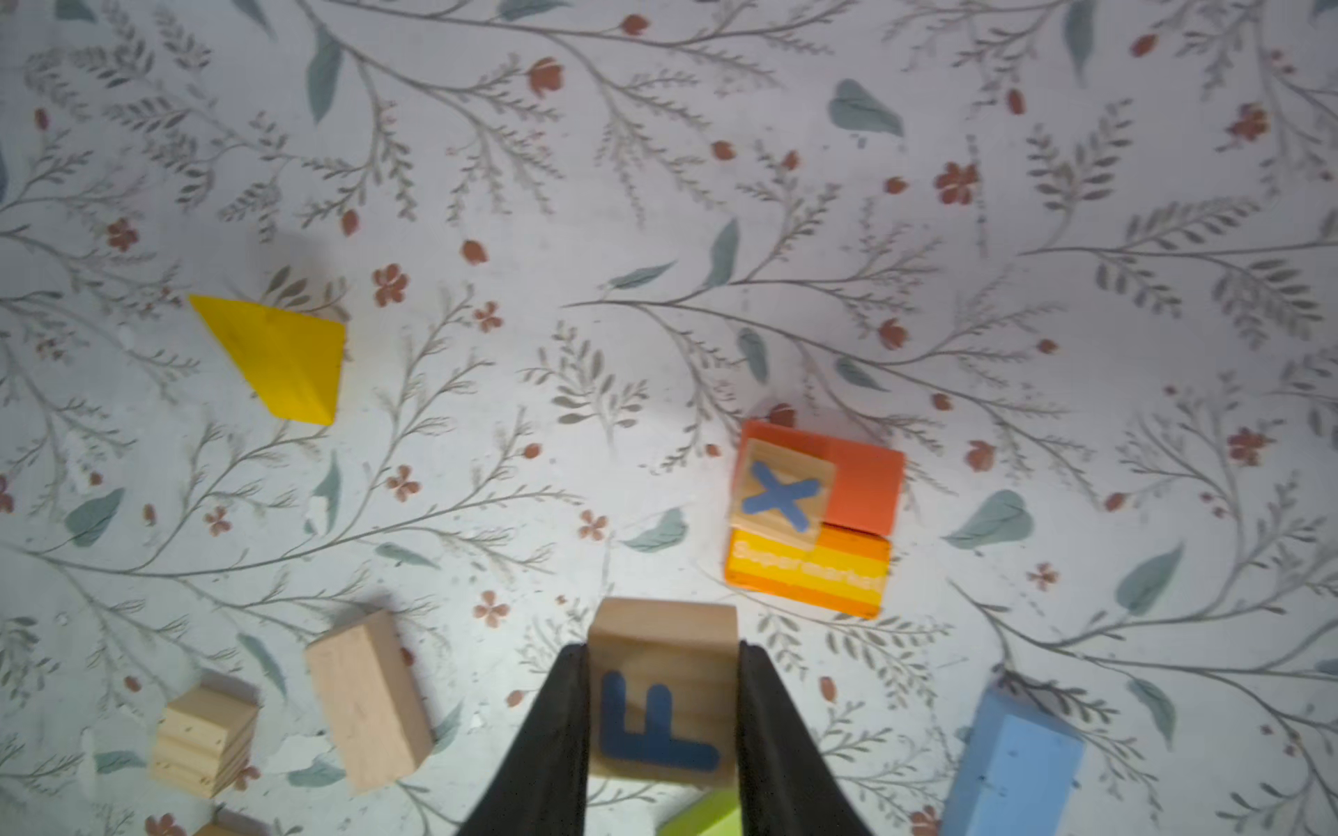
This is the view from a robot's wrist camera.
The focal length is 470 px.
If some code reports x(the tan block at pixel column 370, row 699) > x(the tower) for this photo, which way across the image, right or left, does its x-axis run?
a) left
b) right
a
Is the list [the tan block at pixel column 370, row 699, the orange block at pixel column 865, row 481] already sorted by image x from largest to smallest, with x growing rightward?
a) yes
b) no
b
